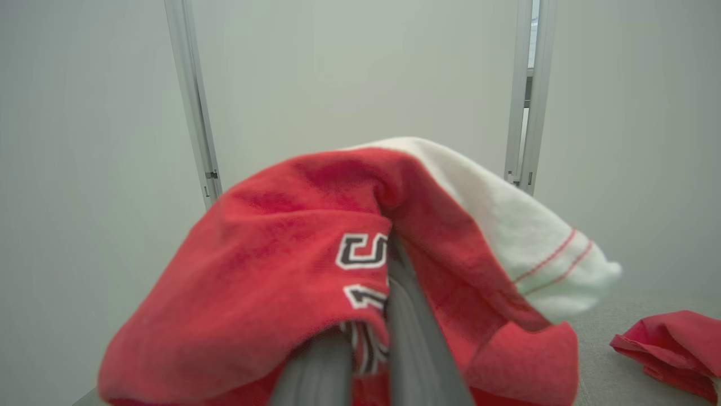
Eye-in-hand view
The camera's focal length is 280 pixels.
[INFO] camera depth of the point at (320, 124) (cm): 83.6
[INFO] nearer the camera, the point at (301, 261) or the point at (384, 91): point at (301, 261)
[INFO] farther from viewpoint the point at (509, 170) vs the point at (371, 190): point at (509, 170)
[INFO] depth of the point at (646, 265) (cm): 68.9
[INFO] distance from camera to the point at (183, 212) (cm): 83.1
